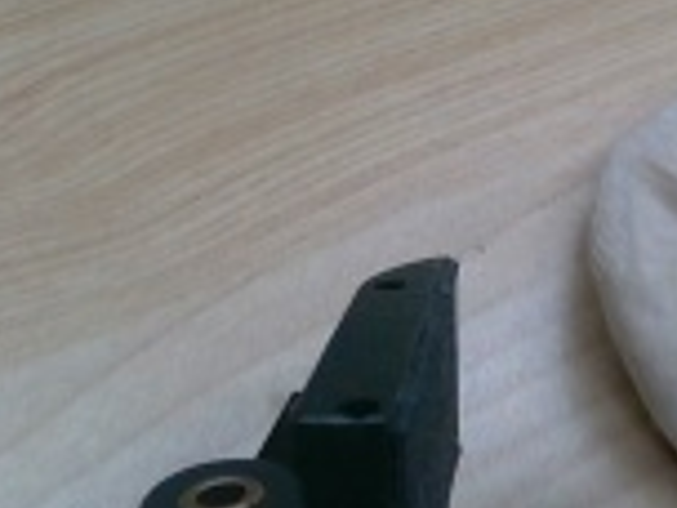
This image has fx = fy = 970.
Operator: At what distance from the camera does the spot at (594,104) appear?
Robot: 6.6 inches.
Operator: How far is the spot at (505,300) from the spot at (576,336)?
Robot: 0.5 inches.
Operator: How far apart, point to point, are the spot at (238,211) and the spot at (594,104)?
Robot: 2.5 inches.
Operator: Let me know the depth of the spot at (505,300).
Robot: 5.7 inches.
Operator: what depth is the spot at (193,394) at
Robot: 5.4 inches.
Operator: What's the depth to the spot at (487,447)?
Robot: 5.2 inches.
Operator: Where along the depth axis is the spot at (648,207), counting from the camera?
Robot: 5.8 inches.
